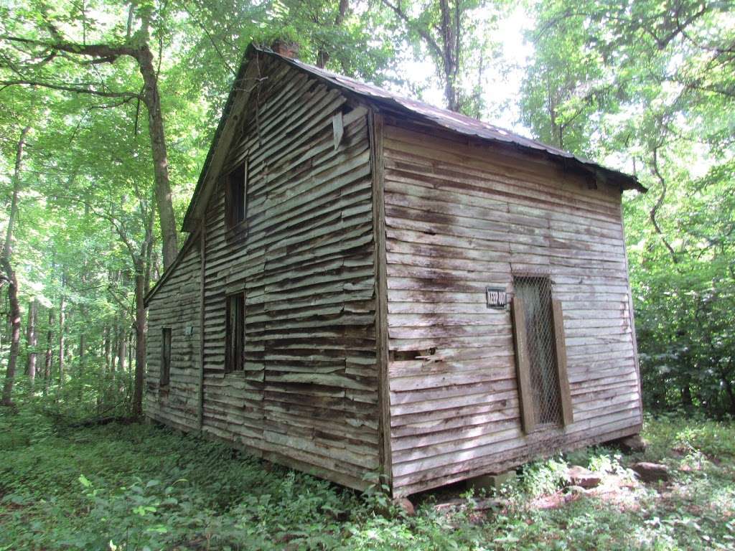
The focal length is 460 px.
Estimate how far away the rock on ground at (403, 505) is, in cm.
512.9
